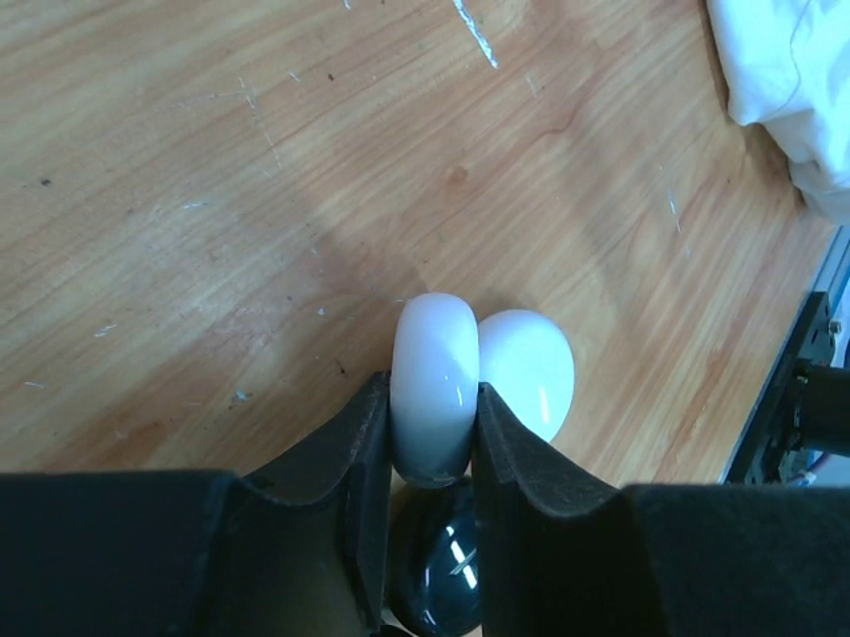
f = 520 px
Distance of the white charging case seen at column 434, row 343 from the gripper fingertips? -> roughly 3.6 cm
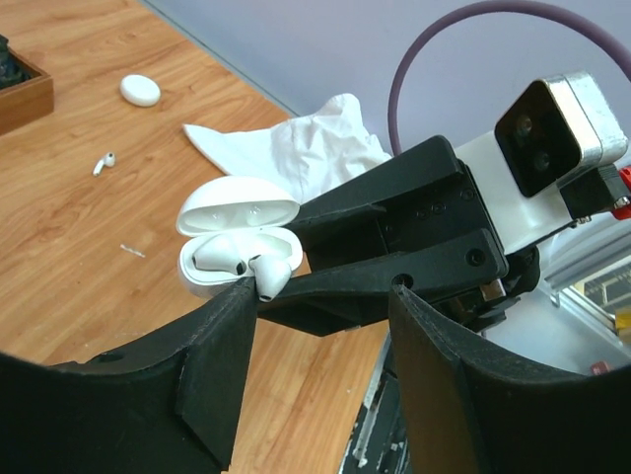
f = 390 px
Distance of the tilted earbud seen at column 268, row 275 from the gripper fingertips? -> roughly 2.1 cm
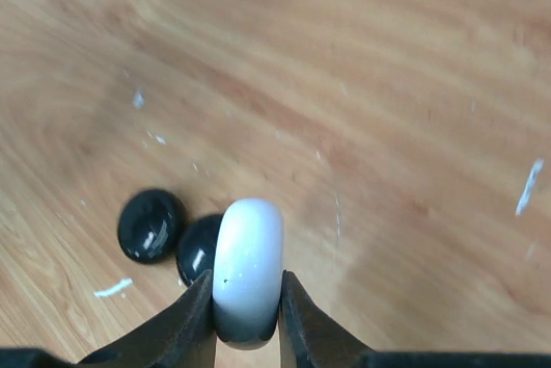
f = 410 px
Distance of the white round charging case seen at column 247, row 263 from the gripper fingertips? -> roughly 3.6 cm
